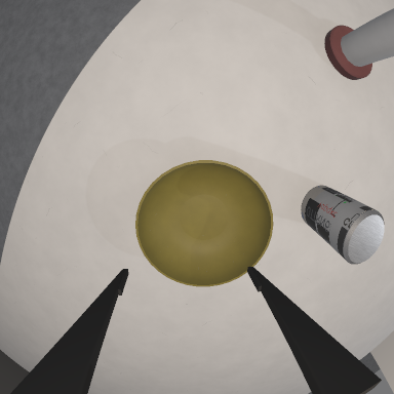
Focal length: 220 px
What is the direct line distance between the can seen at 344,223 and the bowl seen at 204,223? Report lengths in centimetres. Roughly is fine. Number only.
18
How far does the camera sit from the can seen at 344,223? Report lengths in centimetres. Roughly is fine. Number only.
19
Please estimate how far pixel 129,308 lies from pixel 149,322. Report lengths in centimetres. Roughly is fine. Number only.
5
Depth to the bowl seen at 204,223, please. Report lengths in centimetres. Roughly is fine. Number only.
30
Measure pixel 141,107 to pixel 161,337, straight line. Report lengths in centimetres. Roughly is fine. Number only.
43
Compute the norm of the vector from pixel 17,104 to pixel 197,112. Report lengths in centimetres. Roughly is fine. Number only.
133
